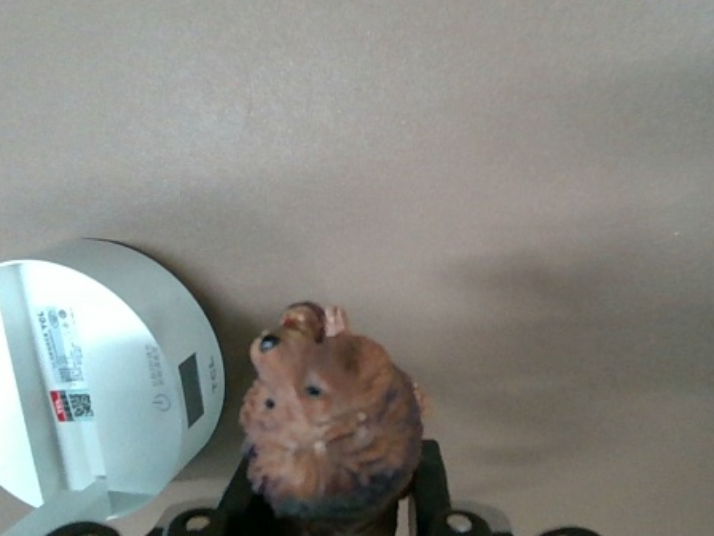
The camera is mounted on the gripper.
Prompt: How far is the lion statue at column 329, row 418 from me, looking through this camera? In inches, please.
Response: 4.2 in

Prompt: How far is point column 137, row 482 from me, looking through this camera? In inches, please.
Response: 10.2 in

Prompt: How far is point column 603, row 321 from me, looking through this camera? In inches, please.
Response: 9.0 in

Prompt: How far is point column 348, row 294 from me, looking through this camera? In inches, please.
Response: 9.9 in

Prompt: How far is point column 235, row 504 from me, looking through this camera? In inches, please.
Response: 5.1 in

Prompt: How far is point column 40, row 216 from me, looking through this camera? In inches, please.
Response: 11.0 in

